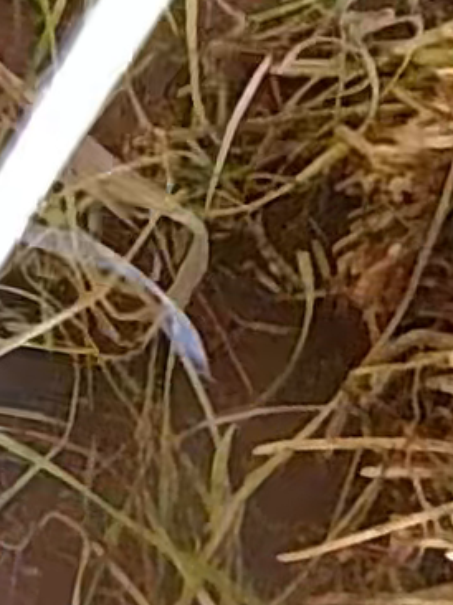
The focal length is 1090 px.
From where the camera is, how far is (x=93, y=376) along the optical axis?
24.03 inches

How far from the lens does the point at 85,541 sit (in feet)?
1.912

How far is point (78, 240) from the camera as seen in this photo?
0.619 meters

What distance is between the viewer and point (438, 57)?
666 millimetres

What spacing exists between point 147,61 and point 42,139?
46.2 centimetres

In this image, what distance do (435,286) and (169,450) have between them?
18.4cm

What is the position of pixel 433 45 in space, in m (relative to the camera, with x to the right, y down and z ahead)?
(0.123, -0.154, 0.664)

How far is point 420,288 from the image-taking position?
1.660ft

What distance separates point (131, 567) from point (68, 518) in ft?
0.140

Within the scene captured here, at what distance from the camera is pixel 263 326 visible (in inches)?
25.04

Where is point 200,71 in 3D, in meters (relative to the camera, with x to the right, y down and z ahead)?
(-0.016, -0.141, 0.662)

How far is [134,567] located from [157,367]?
109 millimetres

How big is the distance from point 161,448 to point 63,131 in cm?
40.7

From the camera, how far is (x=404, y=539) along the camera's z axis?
450mm

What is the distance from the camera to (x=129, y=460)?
60.5 centimetres

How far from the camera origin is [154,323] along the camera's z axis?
0.618 m

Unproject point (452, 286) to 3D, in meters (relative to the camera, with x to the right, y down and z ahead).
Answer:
(0.099, -0.007, 0.500)
